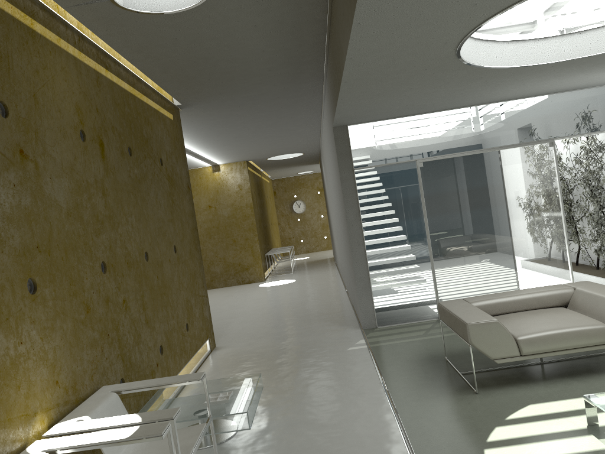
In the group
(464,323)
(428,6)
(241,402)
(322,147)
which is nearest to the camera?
(428,6)

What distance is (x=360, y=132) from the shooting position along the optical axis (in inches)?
271

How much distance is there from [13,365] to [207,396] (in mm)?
1273

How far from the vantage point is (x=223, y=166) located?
1409 centimetres

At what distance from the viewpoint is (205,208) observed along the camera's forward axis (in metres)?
14.1

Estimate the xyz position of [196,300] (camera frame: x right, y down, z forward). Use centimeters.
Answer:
(-133, 92, 656)

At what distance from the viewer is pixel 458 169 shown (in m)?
6.82

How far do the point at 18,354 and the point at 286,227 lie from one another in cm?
1935

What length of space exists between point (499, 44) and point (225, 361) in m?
4.58

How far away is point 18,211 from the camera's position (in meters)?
2.93

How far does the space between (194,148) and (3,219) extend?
8156 millimetres

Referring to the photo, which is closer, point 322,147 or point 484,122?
point 484,122

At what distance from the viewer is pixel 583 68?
18.1ft

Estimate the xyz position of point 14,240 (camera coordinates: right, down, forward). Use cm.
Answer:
(-156, 8, 285)

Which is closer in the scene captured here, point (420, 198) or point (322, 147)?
point (420, 198)

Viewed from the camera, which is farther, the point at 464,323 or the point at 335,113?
the point at 335,113

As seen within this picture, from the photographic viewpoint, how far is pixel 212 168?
1410 cm

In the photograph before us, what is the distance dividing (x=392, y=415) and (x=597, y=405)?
1420 mm

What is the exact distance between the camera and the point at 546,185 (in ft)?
22.3

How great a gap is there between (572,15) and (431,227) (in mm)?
3028

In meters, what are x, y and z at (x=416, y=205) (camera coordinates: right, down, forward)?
(1.50, -0.28, 6.88)

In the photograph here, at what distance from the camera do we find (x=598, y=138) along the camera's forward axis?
773cm

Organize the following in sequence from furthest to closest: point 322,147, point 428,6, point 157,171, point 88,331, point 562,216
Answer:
point 322,147
point 562,216
point 157,171
point 88,331
point 428,6
